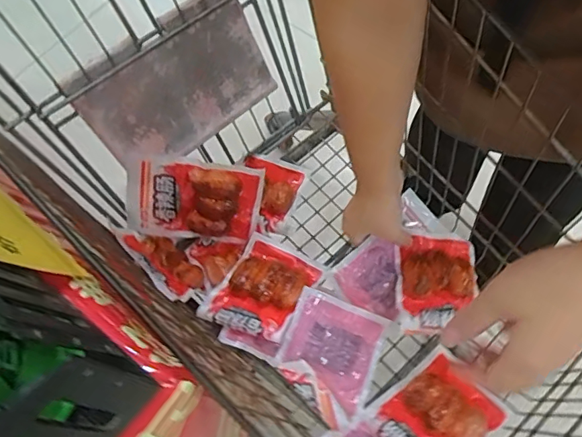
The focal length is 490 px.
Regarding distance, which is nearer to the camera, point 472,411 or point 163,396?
point 163,396

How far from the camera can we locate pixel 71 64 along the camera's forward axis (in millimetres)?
514

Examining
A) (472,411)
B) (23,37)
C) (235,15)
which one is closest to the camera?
(23,37)

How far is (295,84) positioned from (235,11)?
152 millimetres

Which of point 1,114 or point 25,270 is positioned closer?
point 25,270

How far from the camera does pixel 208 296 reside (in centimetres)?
62.3

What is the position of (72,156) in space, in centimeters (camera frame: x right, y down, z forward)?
(-24.4, -7.0, 57.0)

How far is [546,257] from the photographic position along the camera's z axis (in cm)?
31.1

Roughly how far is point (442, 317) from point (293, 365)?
18.0cm

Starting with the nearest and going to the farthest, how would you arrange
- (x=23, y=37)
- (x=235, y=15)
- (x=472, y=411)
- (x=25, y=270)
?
(x=25, y=270)
(x=23, y=37)
(x=472, y=411)
(x=235, y=15)

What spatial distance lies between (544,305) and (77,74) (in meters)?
0.484

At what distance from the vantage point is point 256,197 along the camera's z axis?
2.130 feet

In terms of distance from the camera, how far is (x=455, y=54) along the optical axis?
45.9 cm

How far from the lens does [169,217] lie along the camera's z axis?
641 millimetres

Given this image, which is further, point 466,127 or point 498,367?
point 466,127

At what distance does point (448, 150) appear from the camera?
3.058ft

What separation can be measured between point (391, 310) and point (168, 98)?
0.371 meters

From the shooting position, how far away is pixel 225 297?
24.66 inches

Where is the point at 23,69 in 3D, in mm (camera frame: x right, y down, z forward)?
(-269, -151, 513)

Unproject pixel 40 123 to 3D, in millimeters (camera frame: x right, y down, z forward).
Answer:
(-258, -99, 526)

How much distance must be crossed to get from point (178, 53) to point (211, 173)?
0.485 ft

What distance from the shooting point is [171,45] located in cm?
56.5

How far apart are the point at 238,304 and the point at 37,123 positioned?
29.6 cm
